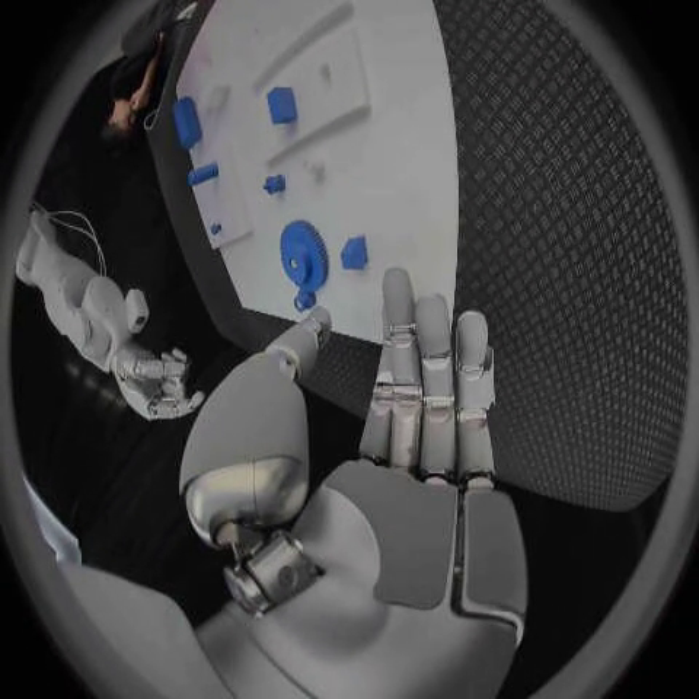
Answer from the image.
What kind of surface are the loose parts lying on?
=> A white tabletop
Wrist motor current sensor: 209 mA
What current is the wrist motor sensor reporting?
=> The wrist motor sensor is reporting 209 mA.
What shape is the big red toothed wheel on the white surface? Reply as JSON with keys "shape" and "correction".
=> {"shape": "round", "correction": "The toothed wheel is blue, not red."}
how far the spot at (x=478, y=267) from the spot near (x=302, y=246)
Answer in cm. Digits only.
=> 14.7
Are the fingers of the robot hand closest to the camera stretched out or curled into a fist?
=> The fingers of the nearest hand are stretched out.
